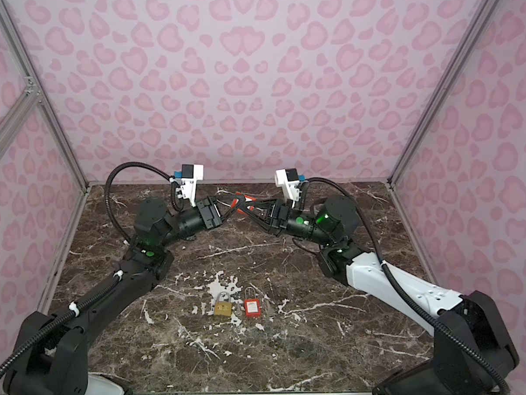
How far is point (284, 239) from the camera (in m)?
1.067
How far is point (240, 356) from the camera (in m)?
0.837
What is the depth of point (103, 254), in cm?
103.5
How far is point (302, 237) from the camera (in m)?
0.680
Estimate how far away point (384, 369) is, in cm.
82.0
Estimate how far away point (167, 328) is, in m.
0.884
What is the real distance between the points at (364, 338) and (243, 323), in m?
0.320
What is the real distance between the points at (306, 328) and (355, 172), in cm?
64.8
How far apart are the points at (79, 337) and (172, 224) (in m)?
0.239
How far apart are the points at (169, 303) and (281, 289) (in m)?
0.327
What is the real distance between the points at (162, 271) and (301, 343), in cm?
45.9
